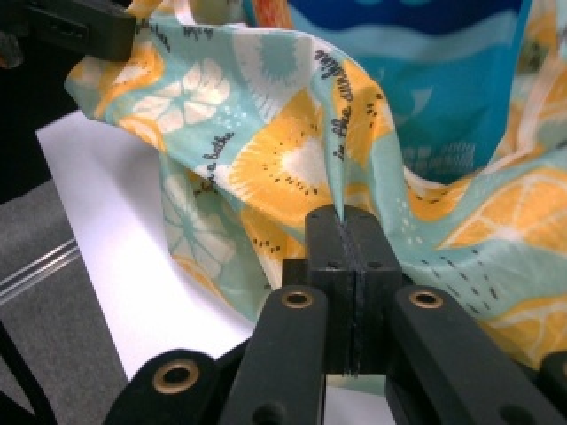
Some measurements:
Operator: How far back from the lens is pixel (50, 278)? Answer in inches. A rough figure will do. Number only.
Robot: 46
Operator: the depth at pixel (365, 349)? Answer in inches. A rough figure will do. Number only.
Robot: 3
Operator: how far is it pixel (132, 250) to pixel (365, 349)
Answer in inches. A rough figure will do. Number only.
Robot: 6
